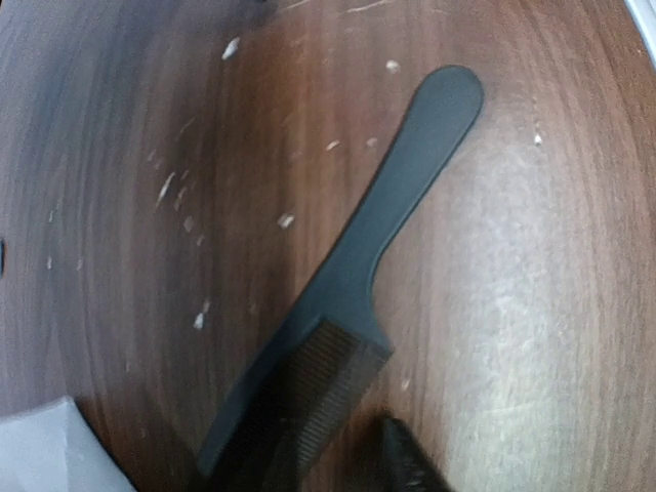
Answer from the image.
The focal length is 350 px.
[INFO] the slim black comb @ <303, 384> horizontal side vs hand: Left
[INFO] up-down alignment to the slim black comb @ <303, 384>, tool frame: Up: 1 centimeter
